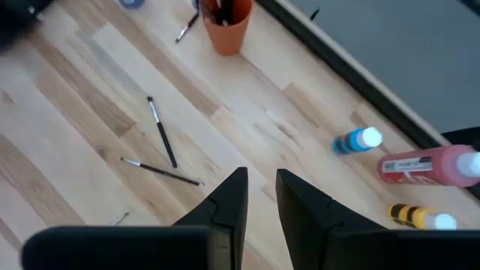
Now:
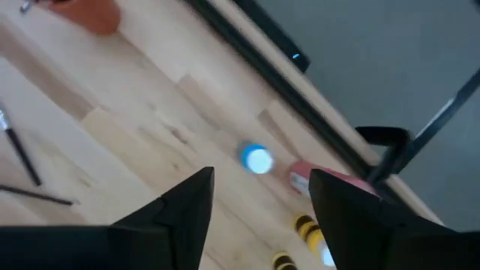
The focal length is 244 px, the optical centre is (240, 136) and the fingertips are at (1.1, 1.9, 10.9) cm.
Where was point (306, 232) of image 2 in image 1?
[407, 213]
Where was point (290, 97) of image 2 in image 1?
[376, 101]
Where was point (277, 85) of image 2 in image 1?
[364, 91]
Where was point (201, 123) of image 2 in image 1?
[303, 121]
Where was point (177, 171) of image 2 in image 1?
[284, 161]
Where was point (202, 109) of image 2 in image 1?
[303, 111]
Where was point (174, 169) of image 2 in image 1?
[281, 159]
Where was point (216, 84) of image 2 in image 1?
[314, 91]
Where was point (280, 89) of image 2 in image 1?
[367, 94]
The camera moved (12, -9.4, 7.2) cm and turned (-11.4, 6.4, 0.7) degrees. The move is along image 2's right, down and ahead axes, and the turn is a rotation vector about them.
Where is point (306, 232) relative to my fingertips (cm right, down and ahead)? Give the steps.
Match in image 1: (407, 213)
Lens distortion: small
With the camera's turn undone = (407, 213) rotated by (11.4, -6.4, -0.7) degrees = (365, 157)
Disparity in y = 157 - 232 = -75 px
Pixels from centre = 157 - 136 = 21 px
Depth = (focal length * move down - pixels from centre * move ahead) / disparity = (244 * (-9.4) - 21 * 7.2) / (-75) = (-2293.6 - 151.2) / (-75) = -2444.8 / (-75) = 32.6 cm
Right of the camera ≈ 8.8 cm
Down from the camera ≈ 13.0 cm
From the fingertips = (right, down, depth) - fingertips = (8.8, 13.0, 32.6) - (1.1, 1.9, 10.9) = (7.7, 11.1, 21.7) cm
Is that point where the fingertips would close? no
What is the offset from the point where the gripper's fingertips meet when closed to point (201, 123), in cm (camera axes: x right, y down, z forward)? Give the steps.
Match in image 1: (303, 121)
Lens distortion: small
With the camera's turn undone = (303, 121) rotated by (11.4, -6.4, -0.7) degrees = (276, 71)
Disparity in x = 276 - 201 = 75 px
Pixels from centre = 276 - 240 = 36 px
Depth = (focal length * move right - pixels from centre * move ahead) / disparity = (244 * 12 - 36 * 7.2) / 75 = (2928 - 259.2) / 75 = 2668.8 / 75 = 35.6 cm
Right of the camera = (x - centre x) * depth / focal length = (201 - 240) * 35.6 / 244 = -5.7 cm
Down from the camera = (y - centre y) * depth / focal length = (123 - 136) * 35.6 / 244 = -1.9 cm
From the fingertips = (right, down, depth) - fingertips = (-5.7, -1.9, 35.6) - (1.1, 1.9, 10.9) = (-6.8, -3.8, 24.7) cm
Is that point where the fingertips would close? no
